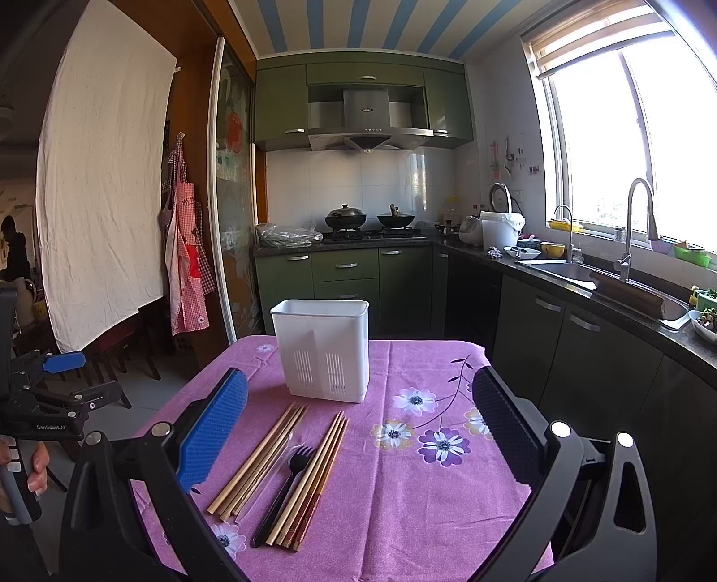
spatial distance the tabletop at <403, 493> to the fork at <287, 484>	13.9 cm
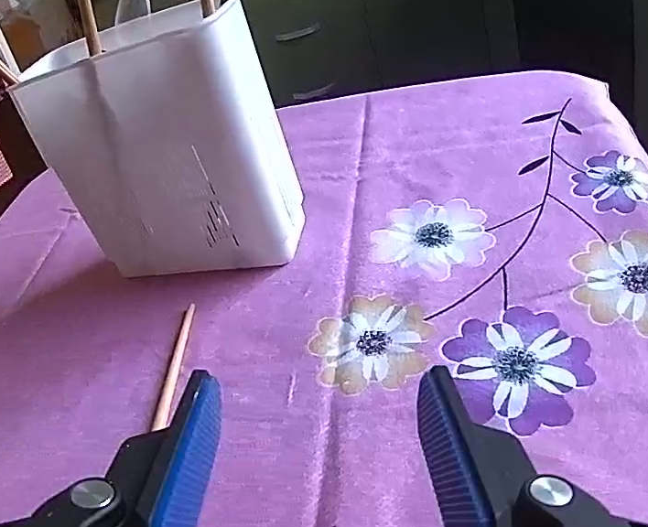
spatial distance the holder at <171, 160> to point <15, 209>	33.9 cm
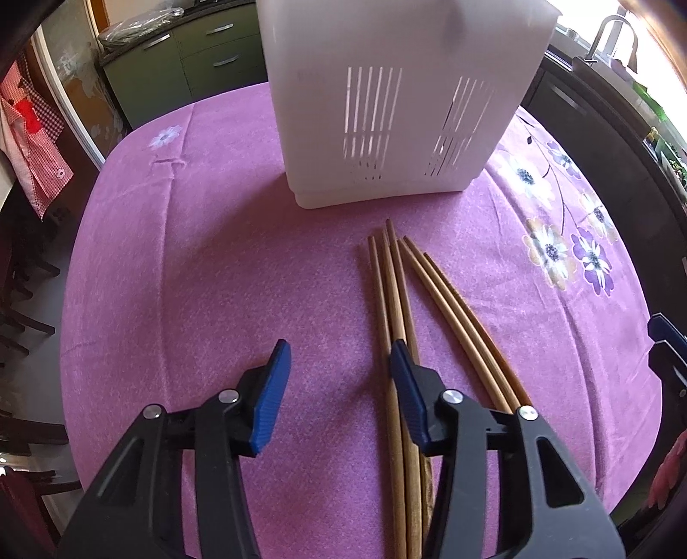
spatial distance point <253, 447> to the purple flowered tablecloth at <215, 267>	11.6 cm
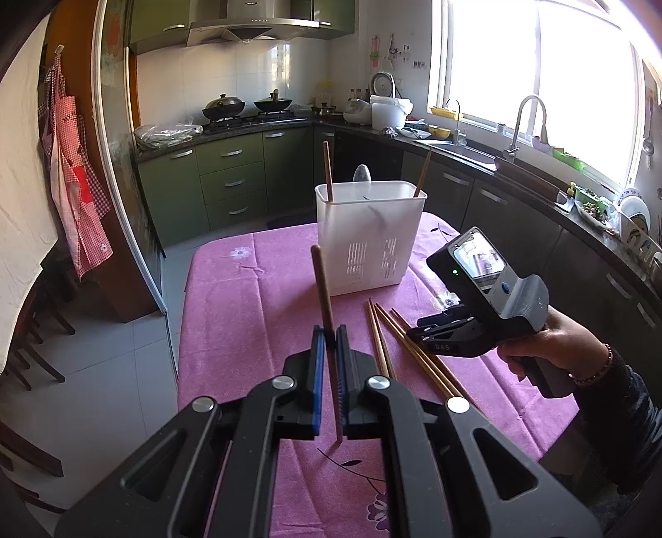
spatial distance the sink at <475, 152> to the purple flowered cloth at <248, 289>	136.4 cm
